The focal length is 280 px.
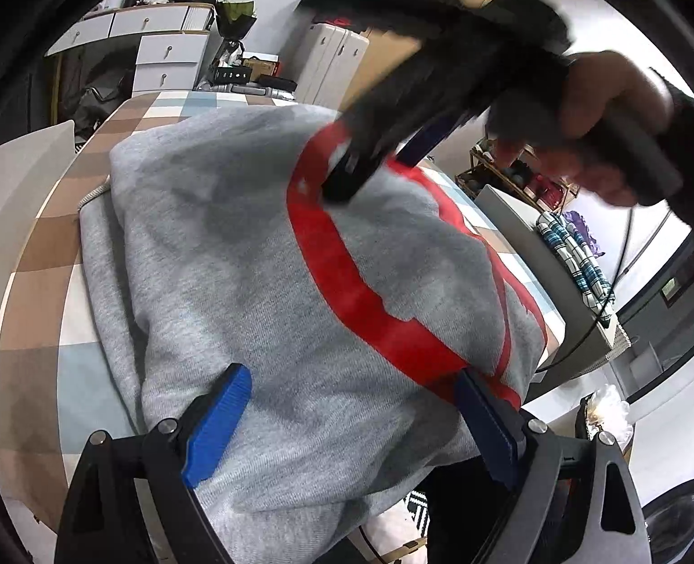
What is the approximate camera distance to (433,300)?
0.120 meters

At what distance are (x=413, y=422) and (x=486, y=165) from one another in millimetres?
1541

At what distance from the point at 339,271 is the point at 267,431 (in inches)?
3.07

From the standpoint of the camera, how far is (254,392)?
0.366 ft

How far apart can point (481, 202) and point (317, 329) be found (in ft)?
1.714

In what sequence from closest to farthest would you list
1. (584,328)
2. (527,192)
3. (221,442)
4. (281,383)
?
1. (221,442)
2. (281,383)
3. (584,328)
4. (527,192)

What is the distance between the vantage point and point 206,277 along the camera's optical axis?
0.129 meters

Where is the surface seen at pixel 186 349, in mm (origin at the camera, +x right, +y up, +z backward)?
(-72, -30, -105)

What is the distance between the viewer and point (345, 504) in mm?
103

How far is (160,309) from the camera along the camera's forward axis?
111mm

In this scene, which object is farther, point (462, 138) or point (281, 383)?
point (462, 138)

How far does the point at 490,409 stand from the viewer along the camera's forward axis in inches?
3.33

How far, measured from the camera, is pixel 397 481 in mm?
106

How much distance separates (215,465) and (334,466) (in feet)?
0.172

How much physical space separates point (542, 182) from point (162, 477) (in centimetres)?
151.3

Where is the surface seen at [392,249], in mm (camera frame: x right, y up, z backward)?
(22, 16, -131)

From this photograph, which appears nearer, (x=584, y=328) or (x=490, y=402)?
(x=490, y=402)

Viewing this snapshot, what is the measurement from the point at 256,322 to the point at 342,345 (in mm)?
42

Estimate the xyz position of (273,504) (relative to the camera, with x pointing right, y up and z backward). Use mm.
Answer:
(-32, -96, -86)

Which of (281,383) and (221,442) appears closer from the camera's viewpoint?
(221,442)

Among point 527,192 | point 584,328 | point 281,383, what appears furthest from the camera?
point 527,192

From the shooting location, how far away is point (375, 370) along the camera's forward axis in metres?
0.116

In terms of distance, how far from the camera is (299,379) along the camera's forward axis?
11.4 centimetres
